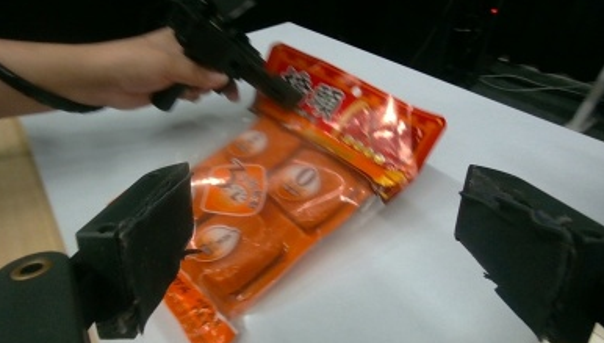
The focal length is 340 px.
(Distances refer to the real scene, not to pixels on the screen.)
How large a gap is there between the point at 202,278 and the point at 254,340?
0.05 meters

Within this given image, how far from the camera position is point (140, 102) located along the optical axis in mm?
341

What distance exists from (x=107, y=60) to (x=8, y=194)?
18.1cm

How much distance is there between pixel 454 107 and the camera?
0.44 metres

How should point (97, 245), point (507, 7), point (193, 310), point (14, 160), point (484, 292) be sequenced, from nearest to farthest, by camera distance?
1. point (97, 245)
2. point (193, 310)
3. point (484, 292)
4. point (14, 160)
5. point (507, 7)

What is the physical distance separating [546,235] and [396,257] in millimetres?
208

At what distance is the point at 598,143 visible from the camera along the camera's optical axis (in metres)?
0.38

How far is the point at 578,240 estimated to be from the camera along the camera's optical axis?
63mm

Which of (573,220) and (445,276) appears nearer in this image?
(573,220)

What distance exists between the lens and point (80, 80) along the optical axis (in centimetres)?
30.1

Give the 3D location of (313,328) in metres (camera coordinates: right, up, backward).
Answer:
(0.008, -0.103, -0.226)

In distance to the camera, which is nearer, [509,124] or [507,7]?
[509,124]

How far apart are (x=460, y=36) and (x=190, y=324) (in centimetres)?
179.8

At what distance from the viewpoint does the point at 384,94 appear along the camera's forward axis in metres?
0.30

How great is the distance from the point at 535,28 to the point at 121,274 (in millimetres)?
2318

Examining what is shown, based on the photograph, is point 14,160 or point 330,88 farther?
point 14,160

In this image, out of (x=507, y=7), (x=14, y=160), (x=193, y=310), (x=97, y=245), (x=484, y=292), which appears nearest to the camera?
(x=97, y=245)

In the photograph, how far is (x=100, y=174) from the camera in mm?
340

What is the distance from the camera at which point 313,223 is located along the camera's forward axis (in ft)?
0.88

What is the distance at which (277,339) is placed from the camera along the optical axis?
0.721 ft

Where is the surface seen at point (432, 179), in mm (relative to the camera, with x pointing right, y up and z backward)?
(128, -8, -337)

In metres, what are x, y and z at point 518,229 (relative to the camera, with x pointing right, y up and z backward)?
(0.047, -0.013, -0.076)

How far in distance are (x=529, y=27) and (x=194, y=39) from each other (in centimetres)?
214.5
